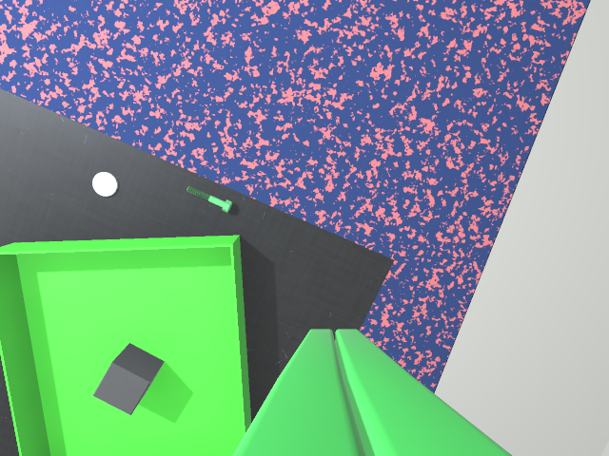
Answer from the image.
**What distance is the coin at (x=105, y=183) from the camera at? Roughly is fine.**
About 35 cm.

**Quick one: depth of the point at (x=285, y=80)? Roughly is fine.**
34 cm, roughly.

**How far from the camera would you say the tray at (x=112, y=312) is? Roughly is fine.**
Depth: 37 cm.

